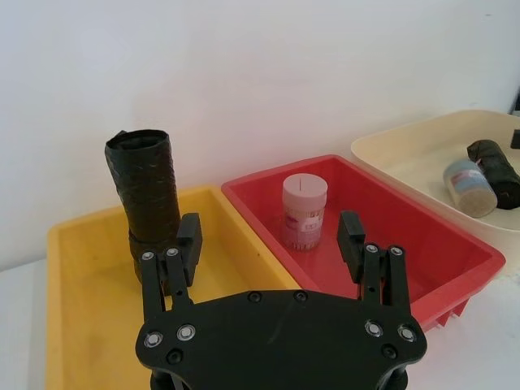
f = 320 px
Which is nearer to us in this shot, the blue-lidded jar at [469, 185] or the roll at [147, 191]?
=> the roll
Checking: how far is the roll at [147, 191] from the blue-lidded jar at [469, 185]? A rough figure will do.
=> 46 cm
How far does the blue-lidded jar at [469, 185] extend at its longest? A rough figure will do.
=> 10 cm
